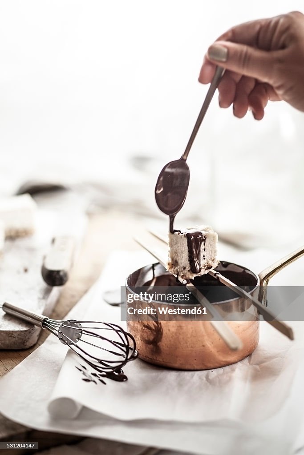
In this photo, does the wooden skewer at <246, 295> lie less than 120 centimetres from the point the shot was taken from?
Yes.

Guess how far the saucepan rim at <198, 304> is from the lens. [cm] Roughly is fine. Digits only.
71

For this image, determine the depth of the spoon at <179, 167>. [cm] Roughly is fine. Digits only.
73

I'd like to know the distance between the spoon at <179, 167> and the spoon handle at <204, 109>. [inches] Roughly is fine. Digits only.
3

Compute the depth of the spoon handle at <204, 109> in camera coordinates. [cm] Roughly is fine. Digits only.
67

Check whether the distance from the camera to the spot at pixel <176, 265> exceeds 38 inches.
No.

